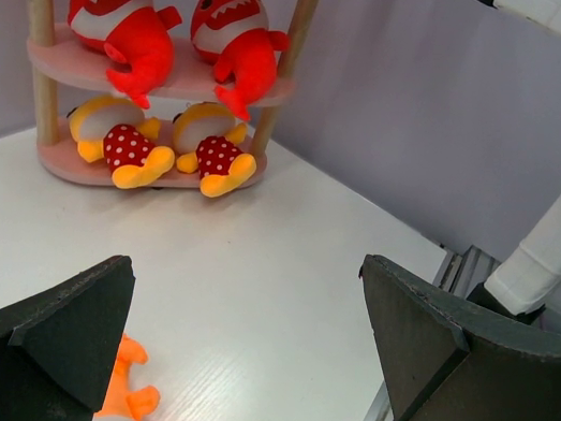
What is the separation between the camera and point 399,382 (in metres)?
0.114

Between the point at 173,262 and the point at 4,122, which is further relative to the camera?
the point at 4,122

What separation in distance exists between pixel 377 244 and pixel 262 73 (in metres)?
0.366

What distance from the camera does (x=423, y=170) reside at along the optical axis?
0.822 meters

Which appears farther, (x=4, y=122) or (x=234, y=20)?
(x=4, y=122)

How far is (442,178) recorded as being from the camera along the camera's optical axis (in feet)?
2.661

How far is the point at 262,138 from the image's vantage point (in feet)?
2.541

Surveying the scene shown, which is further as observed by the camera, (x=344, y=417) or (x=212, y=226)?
(x=212, y=226)

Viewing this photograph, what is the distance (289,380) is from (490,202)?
0.513 meters

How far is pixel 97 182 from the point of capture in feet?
2.103

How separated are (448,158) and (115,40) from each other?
0.596m

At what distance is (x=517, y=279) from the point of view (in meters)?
0.501

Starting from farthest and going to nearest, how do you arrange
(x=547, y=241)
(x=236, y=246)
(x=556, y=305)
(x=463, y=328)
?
(x=556, y=305)
(x=236, y=246)
(x=547, y=241)
(x=463, y=328)

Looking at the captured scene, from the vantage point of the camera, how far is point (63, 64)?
52.5cm

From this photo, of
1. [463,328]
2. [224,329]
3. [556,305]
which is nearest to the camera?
[463,328]

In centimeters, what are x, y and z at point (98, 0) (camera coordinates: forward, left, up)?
(52.6, 23.3, 26.8)

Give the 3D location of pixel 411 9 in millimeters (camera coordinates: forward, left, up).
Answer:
(707, -217, 335)

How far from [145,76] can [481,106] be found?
0.545 m

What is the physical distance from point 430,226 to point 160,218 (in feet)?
1.772

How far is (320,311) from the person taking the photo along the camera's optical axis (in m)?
0.611

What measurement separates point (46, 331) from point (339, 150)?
0.843 meters

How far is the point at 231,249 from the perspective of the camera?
2.123 feet

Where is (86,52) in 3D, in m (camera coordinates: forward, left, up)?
(0.553, 0.261, 0.213)
